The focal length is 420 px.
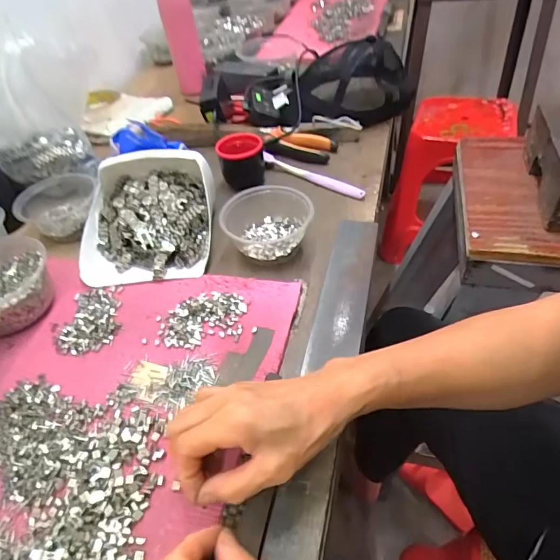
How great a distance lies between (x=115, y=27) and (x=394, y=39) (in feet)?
2.369

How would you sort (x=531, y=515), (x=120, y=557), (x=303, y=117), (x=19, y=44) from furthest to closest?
1. (x=303, y=117)
2. (x=19, y=44)
3. (x=531, y=515)
4. (x=120, y=557)

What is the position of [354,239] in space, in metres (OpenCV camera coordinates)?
(0.090, -0.049, 0.505)

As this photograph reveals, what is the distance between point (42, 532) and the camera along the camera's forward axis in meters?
0.301

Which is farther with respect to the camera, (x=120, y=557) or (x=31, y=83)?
(x=31, y=83)

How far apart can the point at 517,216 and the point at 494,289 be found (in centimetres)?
10.2

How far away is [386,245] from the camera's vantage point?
1434mm

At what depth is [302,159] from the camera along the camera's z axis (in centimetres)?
64.2

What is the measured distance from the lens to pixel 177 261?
0.489 metres

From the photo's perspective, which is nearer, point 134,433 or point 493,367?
point 493,367

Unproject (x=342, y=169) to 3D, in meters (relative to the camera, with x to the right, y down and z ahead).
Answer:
(0.092, -0.161, 0.612)

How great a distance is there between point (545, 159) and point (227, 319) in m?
0.477

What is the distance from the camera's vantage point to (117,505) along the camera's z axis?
1.009 ft

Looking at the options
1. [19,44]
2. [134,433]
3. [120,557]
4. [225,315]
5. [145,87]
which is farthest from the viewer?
[145,87]

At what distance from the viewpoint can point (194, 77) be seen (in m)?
0.895

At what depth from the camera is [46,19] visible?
0.932m

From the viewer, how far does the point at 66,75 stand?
0.646m

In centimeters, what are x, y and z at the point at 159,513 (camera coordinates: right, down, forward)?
(-8.8, 17.1, 30.7)

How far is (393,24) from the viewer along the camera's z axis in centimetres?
110.7

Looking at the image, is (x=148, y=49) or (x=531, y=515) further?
(x=148, y=49)

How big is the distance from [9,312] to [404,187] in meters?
1.083

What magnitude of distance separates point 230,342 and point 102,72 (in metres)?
0.917

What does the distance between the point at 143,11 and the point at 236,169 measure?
57.7 cm
